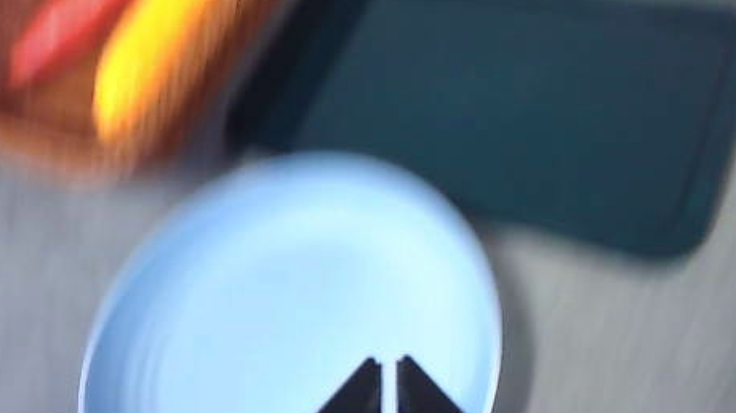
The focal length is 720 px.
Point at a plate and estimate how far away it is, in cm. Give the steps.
Pixel: (311, 263)
Edges: (79, 412), (480, 251)
Size in pixels = √((480 - 79)² + (412 - 251)²) = 432 px
True size ≈ 20.5 cm
Distance from the camera = focal length × true size / size in pixels = 720 × 20.5 / 432 = 34.2 cm
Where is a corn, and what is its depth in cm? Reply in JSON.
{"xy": [157, 23], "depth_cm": 41.2}
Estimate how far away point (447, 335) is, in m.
0.332
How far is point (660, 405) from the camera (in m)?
0.294
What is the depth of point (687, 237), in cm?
32.0
